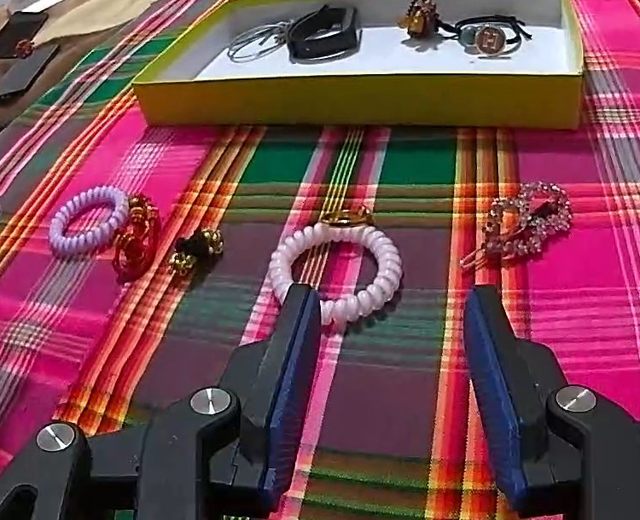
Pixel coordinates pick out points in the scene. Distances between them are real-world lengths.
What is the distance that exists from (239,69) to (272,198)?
0.540 ft

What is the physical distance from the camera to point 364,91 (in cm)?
26.9

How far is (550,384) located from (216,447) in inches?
2.26

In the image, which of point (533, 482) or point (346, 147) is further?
point (346, 147)

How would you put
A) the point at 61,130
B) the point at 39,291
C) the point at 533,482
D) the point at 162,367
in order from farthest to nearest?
the point at 61,130, the point at 39,291, the point at 162,367, the point at 533,482

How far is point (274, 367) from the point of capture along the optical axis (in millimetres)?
96

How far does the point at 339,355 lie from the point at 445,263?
0.191ft

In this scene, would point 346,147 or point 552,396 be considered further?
point 346,147

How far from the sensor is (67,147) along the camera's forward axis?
35.4 centimetres

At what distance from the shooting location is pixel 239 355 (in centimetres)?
10.1

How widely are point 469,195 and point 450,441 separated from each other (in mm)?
119

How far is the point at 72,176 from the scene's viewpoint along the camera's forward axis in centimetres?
32.3

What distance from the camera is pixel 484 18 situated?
341mm

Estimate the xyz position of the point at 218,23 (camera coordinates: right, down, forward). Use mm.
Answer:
(-91, -195, 406)

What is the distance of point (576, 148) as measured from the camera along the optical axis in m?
0.236

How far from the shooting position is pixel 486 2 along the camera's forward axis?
0.340 meters

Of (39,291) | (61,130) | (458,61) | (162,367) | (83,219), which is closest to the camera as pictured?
(162,367)

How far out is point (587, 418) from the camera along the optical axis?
7.4 cm

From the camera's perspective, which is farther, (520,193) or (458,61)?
(458,61)

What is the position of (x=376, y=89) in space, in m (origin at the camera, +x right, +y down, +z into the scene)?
(0.029, -0.090, 0.266)

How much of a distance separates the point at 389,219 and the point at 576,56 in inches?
5.71

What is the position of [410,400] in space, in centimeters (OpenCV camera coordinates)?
(2.9, 4.8, 17.1)
